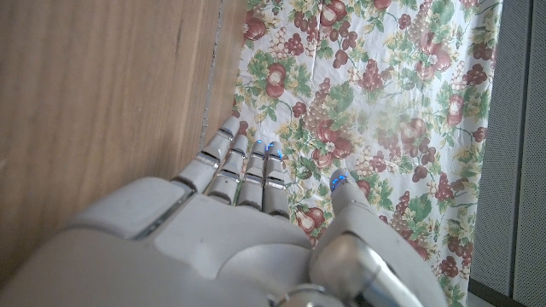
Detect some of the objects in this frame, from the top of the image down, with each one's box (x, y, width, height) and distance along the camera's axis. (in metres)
floral tablecloth: [233, 0, 269, 306]; 0.601 m
brown wooden panel: [204, 1, 42, 141]; 0.404 m

